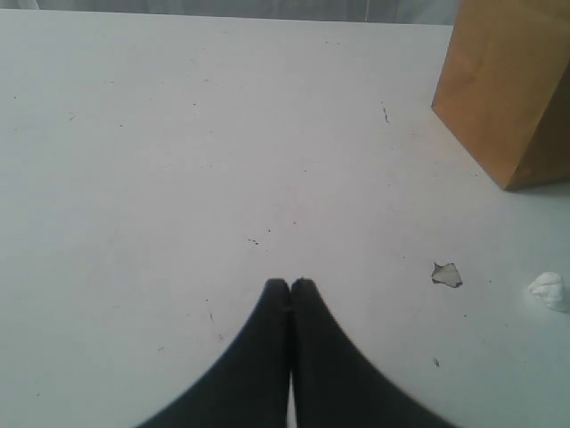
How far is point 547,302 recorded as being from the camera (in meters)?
0.287

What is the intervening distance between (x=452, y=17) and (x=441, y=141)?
0.387m

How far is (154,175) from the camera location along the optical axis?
0.381 metres

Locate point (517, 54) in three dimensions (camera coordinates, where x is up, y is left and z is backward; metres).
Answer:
(0.104, -0.176, -0.333)

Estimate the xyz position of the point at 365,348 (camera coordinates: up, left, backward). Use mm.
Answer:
(-92, -49, -263)

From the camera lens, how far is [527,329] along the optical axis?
0.909ft

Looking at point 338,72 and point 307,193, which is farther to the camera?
point 338,72

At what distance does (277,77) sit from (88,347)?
1.233 feet

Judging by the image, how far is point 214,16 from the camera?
0.740m

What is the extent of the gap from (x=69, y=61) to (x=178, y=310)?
40.8cm

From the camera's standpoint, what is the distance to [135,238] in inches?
12.77

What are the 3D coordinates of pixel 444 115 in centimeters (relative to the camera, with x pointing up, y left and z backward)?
(8.0, -16.5, -45.2)

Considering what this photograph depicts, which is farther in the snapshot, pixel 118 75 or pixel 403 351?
pixel 118 75

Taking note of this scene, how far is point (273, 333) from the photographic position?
0.285 ft

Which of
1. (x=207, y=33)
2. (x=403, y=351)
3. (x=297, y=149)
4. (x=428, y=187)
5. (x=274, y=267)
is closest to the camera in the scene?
(x=403, y=351)

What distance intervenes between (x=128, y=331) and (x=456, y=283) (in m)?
0.216

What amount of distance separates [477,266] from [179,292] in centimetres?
20.9

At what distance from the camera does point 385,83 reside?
20.84 inches

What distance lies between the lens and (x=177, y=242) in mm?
322

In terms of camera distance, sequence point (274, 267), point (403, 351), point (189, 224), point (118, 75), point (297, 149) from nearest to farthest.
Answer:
point (403, 351) < point (274, 267) < point (189, 224) < point (297, 149) < point (118, 75)

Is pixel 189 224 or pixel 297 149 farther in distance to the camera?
pixel 297 149

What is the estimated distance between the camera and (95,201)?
353 millimetres

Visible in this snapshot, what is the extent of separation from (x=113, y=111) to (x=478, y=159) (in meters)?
0.363
